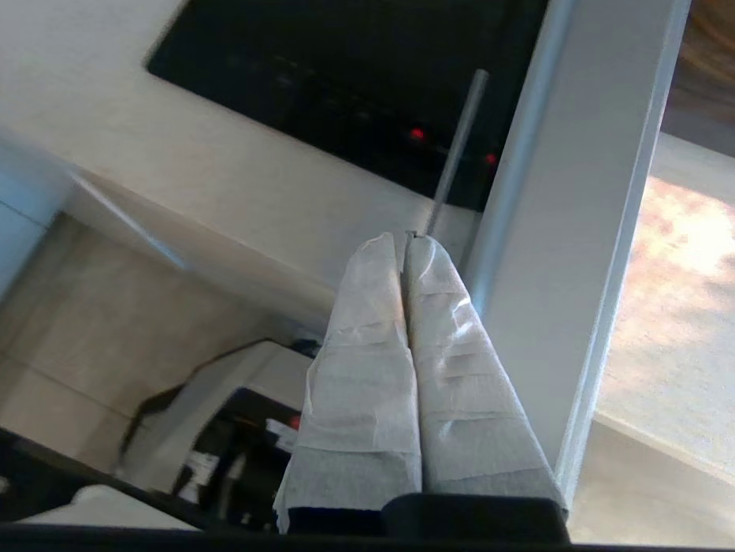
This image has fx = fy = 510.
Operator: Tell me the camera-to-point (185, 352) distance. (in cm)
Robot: 119.1
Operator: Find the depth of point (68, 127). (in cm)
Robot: 42.4
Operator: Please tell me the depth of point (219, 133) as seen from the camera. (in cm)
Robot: 42.0
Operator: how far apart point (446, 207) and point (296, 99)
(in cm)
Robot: 15.6
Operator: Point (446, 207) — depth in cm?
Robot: 40.7
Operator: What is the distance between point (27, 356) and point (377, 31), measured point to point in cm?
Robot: 120.0
